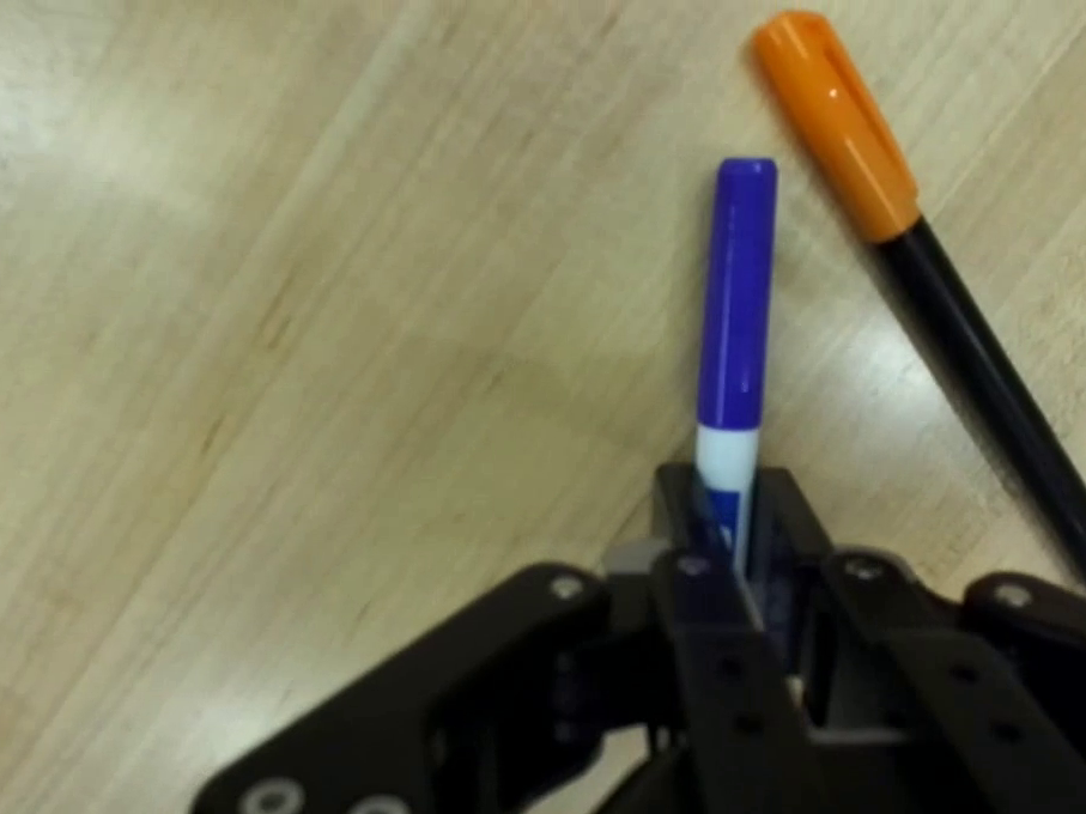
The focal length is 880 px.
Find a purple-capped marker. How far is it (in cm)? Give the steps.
Pixel: (736, 299)
Edges: (699, 360), (765, 365)
Size in the image = √((765 - 699)² + (365 - 360)²) = 66 px
True size ≈ 1.1 cm
Distance = focal length · true size / size in the image = 880 · 1.1 / 66 = 14.7 cm
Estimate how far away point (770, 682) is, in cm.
9.3
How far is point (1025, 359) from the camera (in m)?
0.17
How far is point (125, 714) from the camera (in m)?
0.17
